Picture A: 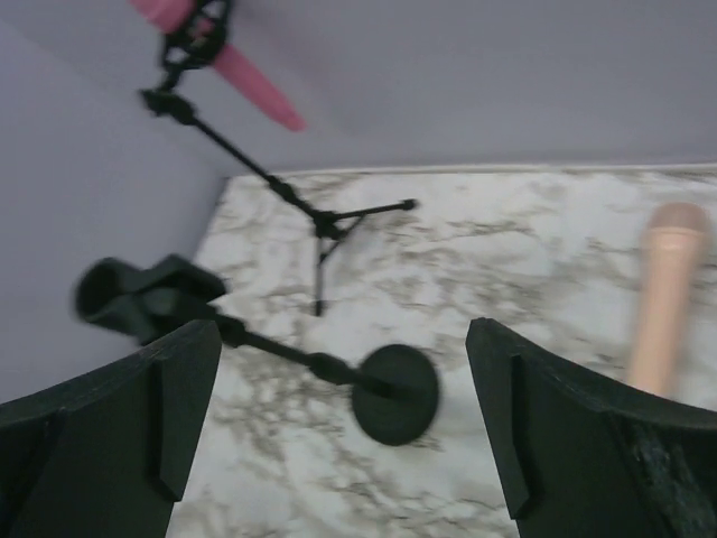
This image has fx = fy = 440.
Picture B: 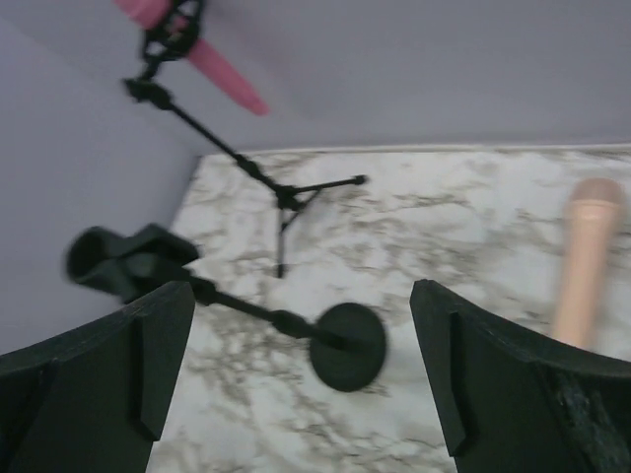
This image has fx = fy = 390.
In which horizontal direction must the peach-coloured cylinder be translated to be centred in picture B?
left
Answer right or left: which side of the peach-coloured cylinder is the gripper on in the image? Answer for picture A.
left
